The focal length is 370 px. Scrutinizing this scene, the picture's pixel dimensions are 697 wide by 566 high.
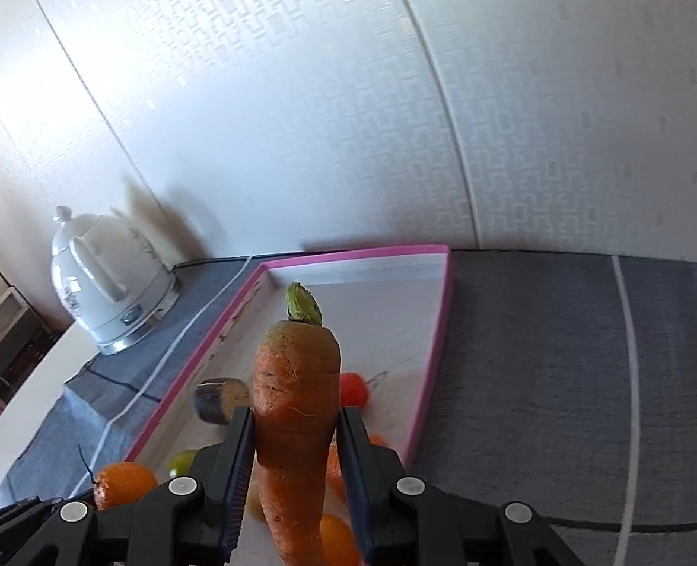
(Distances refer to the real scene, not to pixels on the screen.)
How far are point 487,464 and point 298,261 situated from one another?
9.58 inches

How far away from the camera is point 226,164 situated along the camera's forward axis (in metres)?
0.355

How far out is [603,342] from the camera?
0.624ft

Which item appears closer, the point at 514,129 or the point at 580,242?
the point at 514,129

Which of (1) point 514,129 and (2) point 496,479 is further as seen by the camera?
(1) point 514,129

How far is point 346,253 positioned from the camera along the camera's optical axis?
0.318 meters

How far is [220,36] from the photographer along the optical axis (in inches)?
9.83

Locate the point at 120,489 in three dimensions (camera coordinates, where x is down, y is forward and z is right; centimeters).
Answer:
(10.8, 14.0, -11.8)

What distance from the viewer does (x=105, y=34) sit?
27.0 cm

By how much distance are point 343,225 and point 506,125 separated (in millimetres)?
185

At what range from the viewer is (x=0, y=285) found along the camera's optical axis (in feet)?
5.035

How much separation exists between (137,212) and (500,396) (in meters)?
0.529

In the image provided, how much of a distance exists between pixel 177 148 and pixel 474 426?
396 millimetres

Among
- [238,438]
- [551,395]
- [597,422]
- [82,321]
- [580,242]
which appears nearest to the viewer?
[238,438]

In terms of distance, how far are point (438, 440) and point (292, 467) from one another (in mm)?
113

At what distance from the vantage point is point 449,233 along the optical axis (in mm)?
309

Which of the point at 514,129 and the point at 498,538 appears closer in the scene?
the point at 498,538

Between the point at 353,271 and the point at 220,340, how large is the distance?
132mm

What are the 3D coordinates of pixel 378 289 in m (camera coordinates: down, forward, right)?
(0.006, 0.305, 0.025)

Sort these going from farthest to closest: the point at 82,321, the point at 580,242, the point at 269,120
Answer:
the point at 82,321 > the point at 269,120 > the point at 580,242

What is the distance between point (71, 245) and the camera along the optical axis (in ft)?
1.018

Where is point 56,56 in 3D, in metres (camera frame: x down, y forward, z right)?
(-0.335, 0.306, -0.380)

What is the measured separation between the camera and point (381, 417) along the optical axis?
21.1 cm
